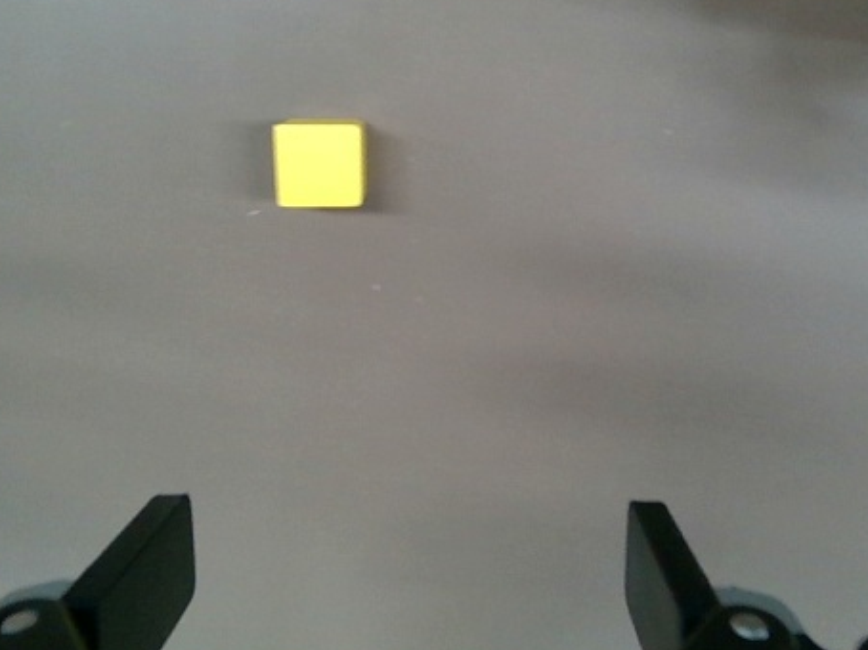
The horizontal offset in the image from the tool tip to the yellow block is 7.3 cm left.
The up/down offset of the yellow block from the tool axis, in the gripper's own frame, is 8.5 cm up.
For the fingertips to be even with the yellow block, the arm must advance 28.5 cm.
